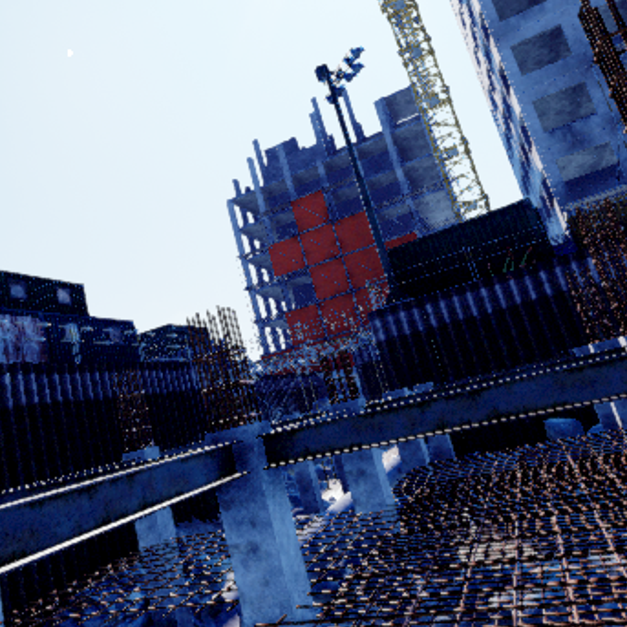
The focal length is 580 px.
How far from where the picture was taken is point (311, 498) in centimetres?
2191

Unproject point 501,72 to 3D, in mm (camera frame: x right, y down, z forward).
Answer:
(12426, -16567, 42130)

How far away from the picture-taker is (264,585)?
6.52 meters

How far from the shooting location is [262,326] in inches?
2709

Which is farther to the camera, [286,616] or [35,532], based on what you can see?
[286,616]

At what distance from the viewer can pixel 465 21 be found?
5225 centimetres

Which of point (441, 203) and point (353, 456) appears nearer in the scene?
point (353, 456)

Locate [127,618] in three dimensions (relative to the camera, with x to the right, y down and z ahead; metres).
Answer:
(-4.33, 6.98, 13.13)

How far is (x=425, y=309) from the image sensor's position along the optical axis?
2372 cm

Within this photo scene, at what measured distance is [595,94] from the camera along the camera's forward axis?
123 feet

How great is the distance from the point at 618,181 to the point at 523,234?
54.2 ft

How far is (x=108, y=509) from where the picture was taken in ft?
14.8

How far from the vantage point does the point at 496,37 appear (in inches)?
1544

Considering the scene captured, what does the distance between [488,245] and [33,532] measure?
2267 centimetres

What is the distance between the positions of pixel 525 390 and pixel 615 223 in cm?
589

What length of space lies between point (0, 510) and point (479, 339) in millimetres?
21166

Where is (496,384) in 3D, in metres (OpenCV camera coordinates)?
(1.70, 0.68, 6.10)

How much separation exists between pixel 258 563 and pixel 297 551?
1.85 feet

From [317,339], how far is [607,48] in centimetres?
5885

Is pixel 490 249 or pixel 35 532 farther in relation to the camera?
pixel 490 249

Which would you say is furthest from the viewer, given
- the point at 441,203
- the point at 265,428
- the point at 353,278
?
the point at 441,203

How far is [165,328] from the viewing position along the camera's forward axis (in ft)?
139

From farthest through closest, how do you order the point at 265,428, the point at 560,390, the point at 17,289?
the point at 17,289, the point at 265,428, the point at 560,390
